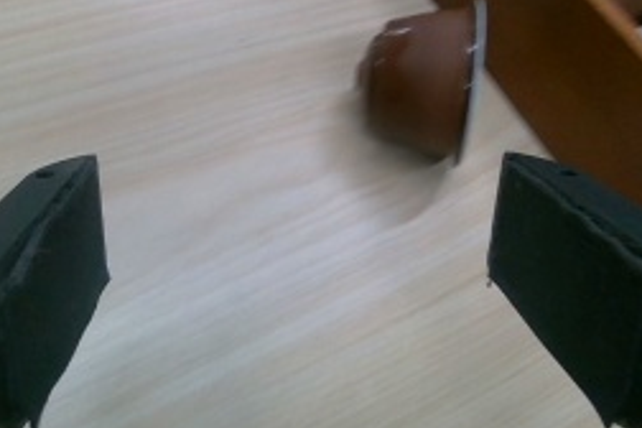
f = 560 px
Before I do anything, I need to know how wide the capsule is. 3.6 cm
